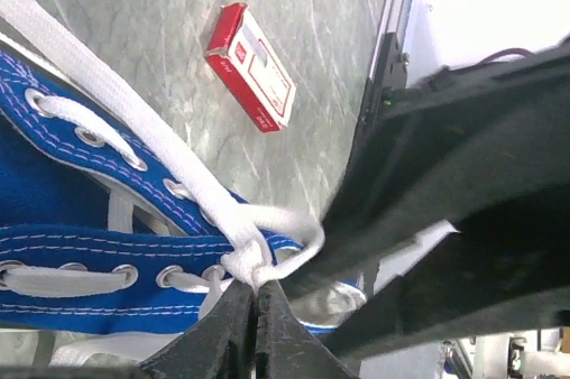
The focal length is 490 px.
**Question:** What is the length of the packet at its widest or tallest, whichever is longer?
A. 14.6 cm
B. 7.4 cm
C. 1.9 cm
D. 3.8 cm
**Answer:** B. 7.4 cm

**Question:** Depth of the packet from the viewer?
A. 27.7 cm
B. 59.7 cm
**Answer:** A. 27.7 cm

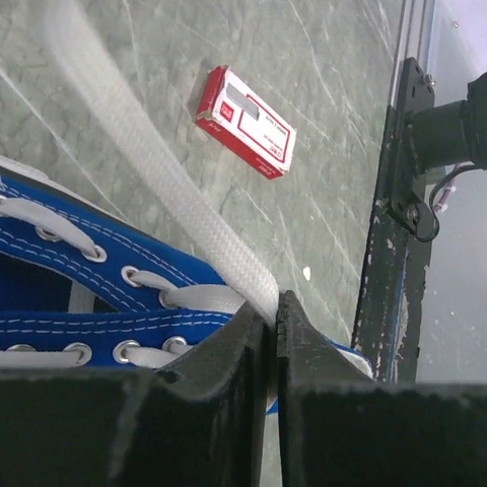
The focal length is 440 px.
**Question:** What is the length of the red-and-white packet at its widest or tallest, whichever is longer?
A. 16.1 cm
B. 7.3 cm
C. 10.8 cm
**Answer:** B. 7.3 cm

**Question:** Depth of the red-and-white packet from the viewer?
A. 52.8 cm
B. 26.9 cm
C. 203.8 cm
D. 103.7 cm
**Answer:** B. 26.9 cm

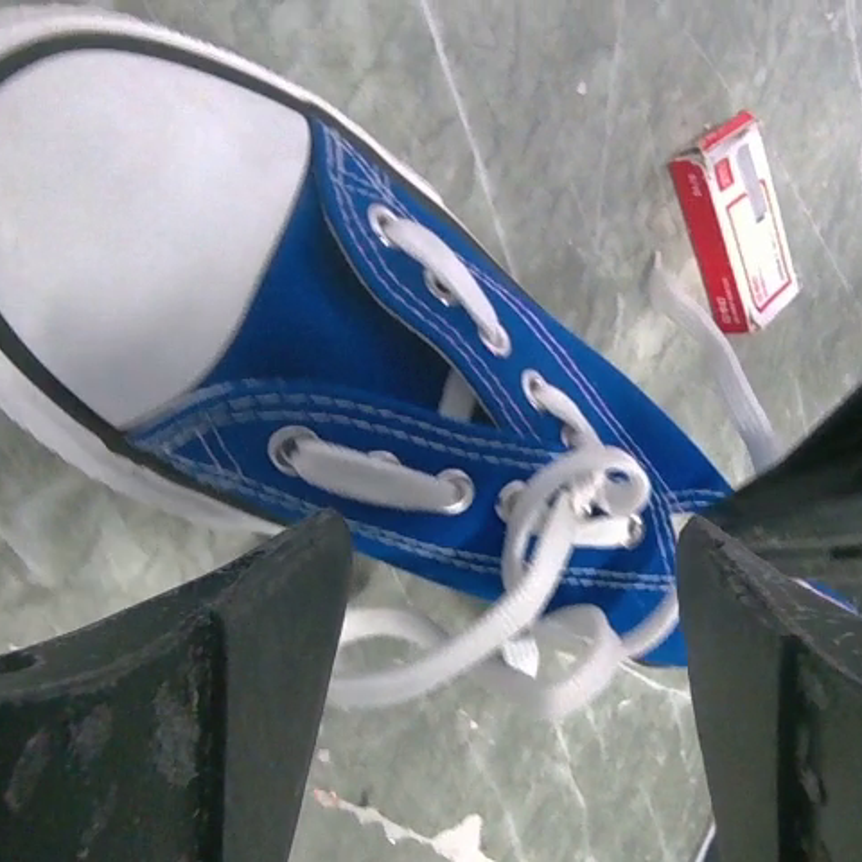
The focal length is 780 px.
**Question:** What is the length of the small red-and-white packet at its widest or tallest, whichever is longer?
A. 14.6 cm
B. 7.2 cm
**Answer:** B. 7.2 cm

**Question:** Depth of the small red-and-white packet from the viewer?
A. 154.3 cm
B. 86.9 cm
C. 48.9 cm
D. 27.6 cm
**Answer:** D. 27.6 cm

